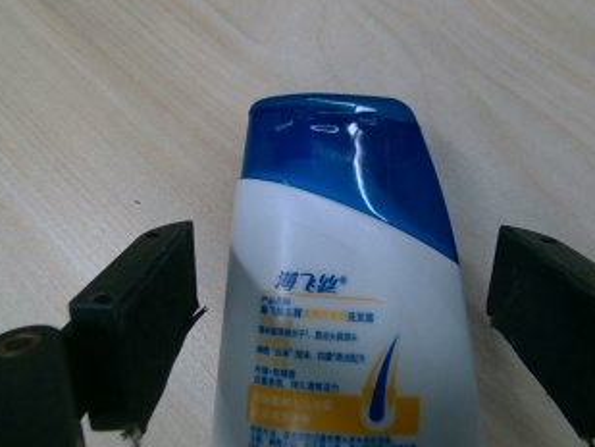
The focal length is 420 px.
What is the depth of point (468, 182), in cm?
12.2
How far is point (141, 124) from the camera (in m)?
0.14
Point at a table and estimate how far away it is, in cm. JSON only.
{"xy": [37, 101], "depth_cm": 14.3}
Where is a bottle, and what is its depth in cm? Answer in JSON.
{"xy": [347, 303], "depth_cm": 8.5}
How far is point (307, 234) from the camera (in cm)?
8.8
